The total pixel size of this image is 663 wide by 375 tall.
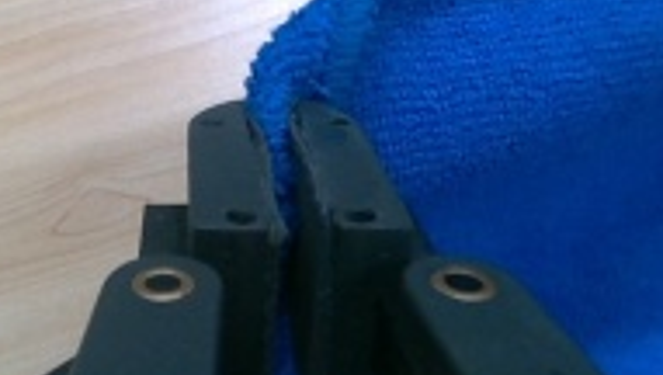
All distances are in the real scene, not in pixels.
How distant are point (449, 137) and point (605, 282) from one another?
77mm

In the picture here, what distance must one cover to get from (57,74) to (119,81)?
0.02 metres

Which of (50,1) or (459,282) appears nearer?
(459,282)

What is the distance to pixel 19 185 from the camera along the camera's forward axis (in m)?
0.22

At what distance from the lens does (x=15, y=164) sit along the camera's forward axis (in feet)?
0.75

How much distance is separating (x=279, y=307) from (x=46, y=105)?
0.18 meters

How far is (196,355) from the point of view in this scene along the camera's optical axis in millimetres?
62

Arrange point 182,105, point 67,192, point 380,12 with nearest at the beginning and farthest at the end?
point 380,12, point 67,192, point 182,105

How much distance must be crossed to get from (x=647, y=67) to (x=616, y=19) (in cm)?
1.2

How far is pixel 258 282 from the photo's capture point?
82mm

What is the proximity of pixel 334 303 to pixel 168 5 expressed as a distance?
23.8 cm

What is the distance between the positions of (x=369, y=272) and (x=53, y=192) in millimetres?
171

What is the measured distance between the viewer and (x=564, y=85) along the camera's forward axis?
0.433 ft

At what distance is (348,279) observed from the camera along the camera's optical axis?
0.08m

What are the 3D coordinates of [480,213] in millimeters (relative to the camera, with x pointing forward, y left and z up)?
(147, -27, -4)

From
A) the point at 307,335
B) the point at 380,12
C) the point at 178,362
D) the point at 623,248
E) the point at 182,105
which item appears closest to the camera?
the point at 178,362

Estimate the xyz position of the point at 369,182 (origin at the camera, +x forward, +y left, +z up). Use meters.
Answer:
(0.087, -0.004, 0.001)

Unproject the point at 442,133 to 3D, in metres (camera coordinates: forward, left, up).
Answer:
(0.128, -0.017, 0.009)

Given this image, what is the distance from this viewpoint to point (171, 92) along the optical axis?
262mm

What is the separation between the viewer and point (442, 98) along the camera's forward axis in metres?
0.13

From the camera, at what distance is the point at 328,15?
4.76 inches

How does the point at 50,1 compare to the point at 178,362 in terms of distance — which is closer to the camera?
the point at 178,362

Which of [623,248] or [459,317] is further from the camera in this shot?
[623,248]
